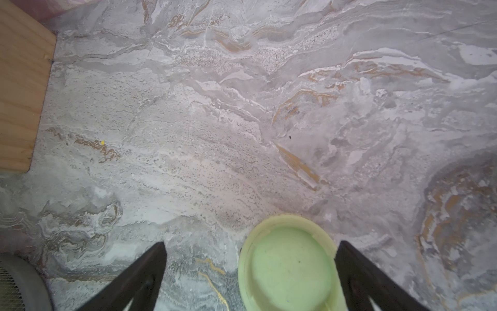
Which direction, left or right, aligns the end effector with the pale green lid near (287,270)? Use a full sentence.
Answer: With respect to the fingers, the pale green lid near (287,270) is located on the right.
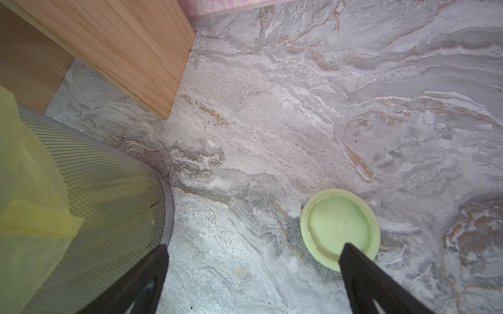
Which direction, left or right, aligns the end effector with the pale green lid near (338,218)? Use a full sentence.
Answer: With respect to the fingers, the pale green lid near (338,218) is located on the right.
